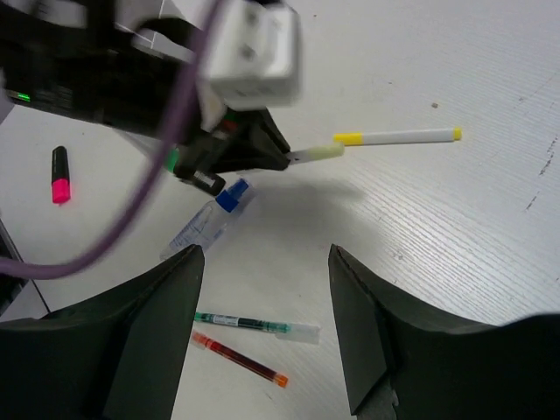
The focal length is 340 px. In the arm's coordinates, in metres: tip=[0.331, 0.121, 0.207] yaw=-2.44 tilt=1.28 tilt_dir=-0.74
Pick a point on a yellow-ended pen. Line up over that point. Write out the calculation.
Yellow-ended pen: pixel (440, 135)
Spot straight below the gripper: (353, 302)
Offset right in the picture: about 0.096 m
Offset up in the picture: about 0.152 m
Picture right, in the arm's axes = (cos(yaw), sin(yaw)) = (cos(-2.44), sin(-2.44)) = (-0.764, -0.645)
Picture up, in the arm's axes = (-sin(yaw), cos(yaw)) = (0.645, -0.764)
Move = offset right * picture right + offset up * picture up = 0.096 * (-0.764, -0.645) + 0.152 * (0.645, -0.764) = (0.025, -0.178) m
Goal = tip + move = (0.331, 0.121) + (0.025, -0.178) = (0.356, -0.057) m
Distance to move = sqrt(0.025^2 + (-0.178)^2) = 0.180 m
Lined up before moving (within 0.02 m)? 0.180 >= 0.02, so no
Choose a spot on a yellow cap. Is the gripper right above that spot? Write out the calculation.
Yellow cap: pixel (354, 139)
Spot straight below the gripper: (353, 302)
Offset right in the picture: about 0.015 m
Offset up in the picture: about 0.164 m
Picture right, in the arm's axes = (cos(yaw), sin(yaw)) = (cos(-2.44), sin(-2.44)) = (-0.764, -0.645)
Picture up, in the arm's axes = (-sin(yaw), cos(yaw)) = (0.645, -0.764)
Move = offset right * picture right + offset up * picture up = 0.015 * (-0.764, -0.645) + 0.164 * (0.645, -0.764) = (0.094, -0.135) m
Goal = tip + move = (0.331, 0.121) + (0.094, -0.135) = (0.425, -0.014) m
Distance to move = sqrt(0.094^2 + (-0.135)^2) = 0.165 m
Lined up (within 0.02 m)? 0.165 >= 0.02, so no
